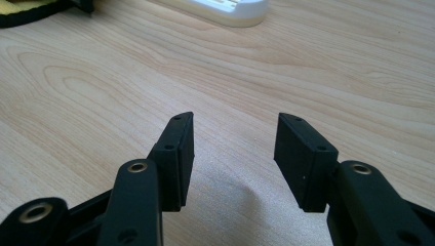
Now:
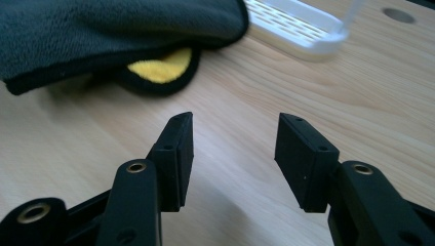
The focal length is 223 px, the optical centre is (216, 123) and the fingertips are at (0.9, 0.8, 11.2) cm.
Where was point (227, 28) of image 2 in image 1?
out of view
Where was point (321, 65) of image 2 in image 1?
[248, 29]
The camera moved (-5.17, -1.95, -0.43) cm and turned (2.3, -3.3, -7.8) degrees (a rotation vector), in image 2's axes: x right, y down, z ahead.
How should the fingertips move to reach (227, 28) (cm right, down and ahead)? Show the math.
Same point in image 1: out of view, so can't triangulate
Depth ≈ 19.2 cm
Right of the camera = (x - centre x) * depth / focal length = (227 - 216) * 19.2 / 223 = 0.9 cm
Down from the camera = (y - centre y) * depth / focal length = (28 - 123) * 19.2 / 223 = -8.2 cm
Offset = (right, down, depth) - fingertips = (0.9, -8.2, 19.2) - (0.9, 0.8, 11.2) = (0.0, -9.0, 8.0) cm
Would closing now pinch that exact spot? no
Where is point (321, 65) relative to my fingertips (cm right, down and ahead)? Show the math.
Same point in image 1: (248, 29)
Lens distortion: small
Corrected for the turn = (248, 29) rotated by (-2.3, 3.3, 7.8) degrees = (272, 44)
Shift in x = 272 - 321 = -49 px
Pixels from centre = 272 - 216 = 56 px
Depth = (focal length * move right - pixels from centre * move ahead) / shift = (223 * (-5.17) - 56 * (-0.43)) / (-49) = (-1152.91 - (-24.08)) / (-49) = -1128.83 / (-49) = 23.0 cm
Right of the camera = (x - centre x) * depth / focal length = (321 - 216) * 23.0 / 223 = 10.8 cm
Down from the camera = (y - centre y) * depth / focal length = (65 - 123) * 23.0 / 223 = -6.0 cm
Offset = (right, down, depth) - fingertips = (10.8, -6.0, 23.0) - (0.9, 0.8, 11.2) = (9.9, -6.8, 11.8) cm
Would closing now pinch that exact spot? no
